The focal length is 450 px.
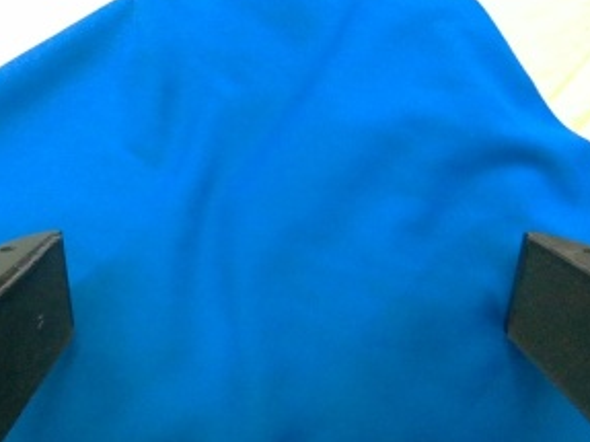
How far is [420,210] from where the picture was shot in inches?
4.14

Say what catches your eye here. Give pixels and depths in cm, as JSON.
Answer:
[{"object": "cloth", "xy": [286, 124], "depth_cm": 11.2}]

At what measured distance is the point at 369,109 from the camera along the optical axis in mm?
115

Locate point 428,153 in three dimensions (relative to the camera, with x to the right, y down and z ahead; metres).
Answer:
(0.032, -0.016, 0.110)

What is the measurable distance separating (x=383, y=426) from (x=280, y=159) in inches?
2.39

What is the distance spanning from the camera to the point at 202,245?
0.097 meters

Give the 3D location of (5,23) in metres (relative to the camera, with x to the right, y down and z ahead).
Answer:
(-0.090, -0.062, 0.129)

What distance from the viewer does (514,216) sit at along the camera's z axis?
106 millimetres

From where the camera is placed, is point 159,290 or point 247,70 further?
point 247,70

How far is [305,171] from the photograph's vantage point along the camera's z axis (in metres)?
0.104

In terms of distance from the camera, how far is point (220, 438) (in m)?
0.083

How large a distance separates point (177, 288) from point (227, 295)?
0.41 inches

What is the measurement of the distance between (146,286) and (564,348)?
0.079 meters

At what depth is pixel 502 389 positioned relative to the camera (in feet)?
0.307

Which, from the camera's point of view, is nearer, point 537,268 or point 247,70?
point 537,268

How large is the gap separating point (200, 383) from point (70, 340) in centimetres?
2.7

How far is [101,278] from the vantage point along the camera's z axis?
0.091m
